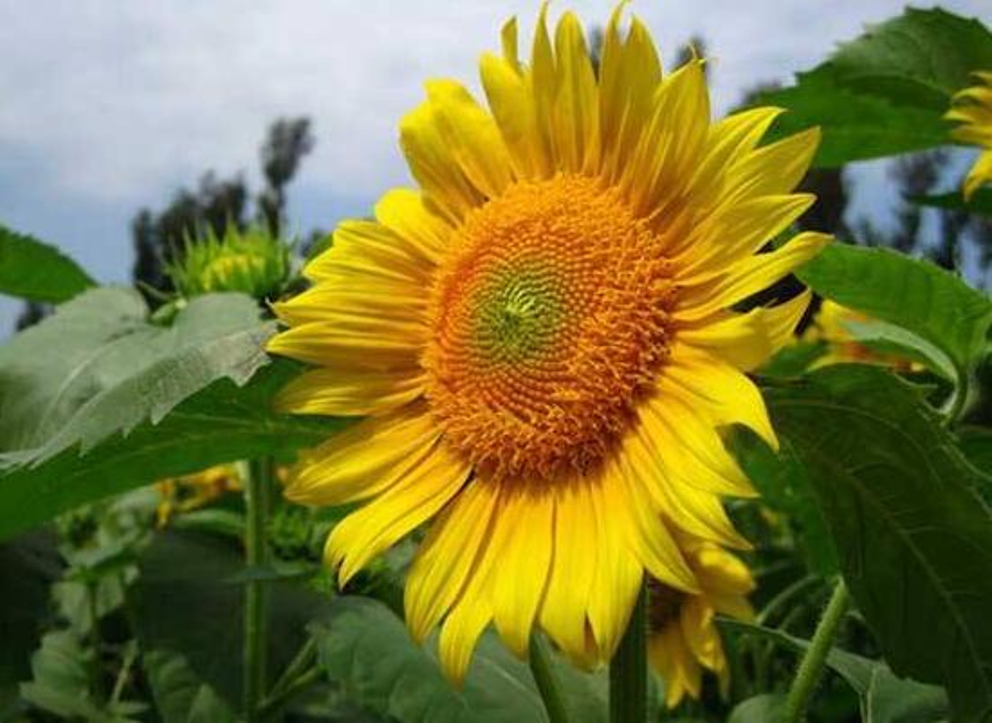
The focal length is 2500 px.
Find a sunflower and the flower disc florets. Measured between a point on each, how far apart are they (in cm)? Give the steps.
Sunflower: pixel (551, 339), depth ≈ 94.9 cm
Flower disc florets: pixel (545, 327), depth ≈ 95.1 cm
Gap in the image plane ≈ 0.5 cm
Depth gap = 95.1 - 94.9 = 0.2 cm
Straight-line distance = √(gap in the image plane² + depth gap²) = √(0.5² + 0.2²) = 0.5 cm
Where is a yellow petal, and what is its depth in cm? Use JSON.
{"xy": [612, 577], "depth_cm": 86.7}
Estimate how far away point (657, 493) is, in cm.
88.0
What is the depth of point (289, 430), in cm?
100.7
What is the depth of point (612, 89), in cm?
93.5
